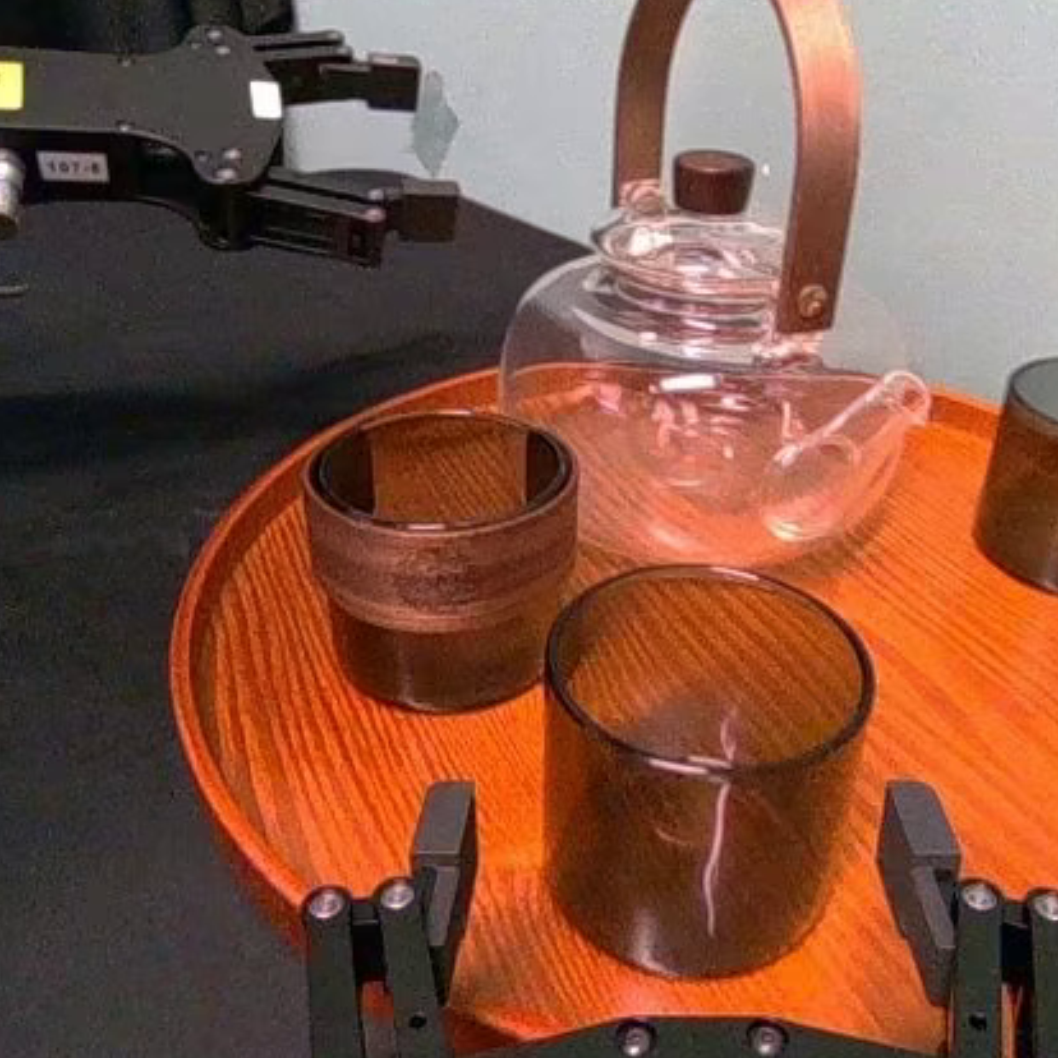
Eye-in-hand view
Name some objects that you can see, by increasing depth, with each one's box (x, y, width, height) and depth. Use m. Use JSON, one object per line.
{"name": "dark glass cup", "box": [304, 411, 274, 299], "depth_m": 0.241}
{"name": "dark glass cup", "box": [544, 567, 330, 409], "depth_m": 0.251}

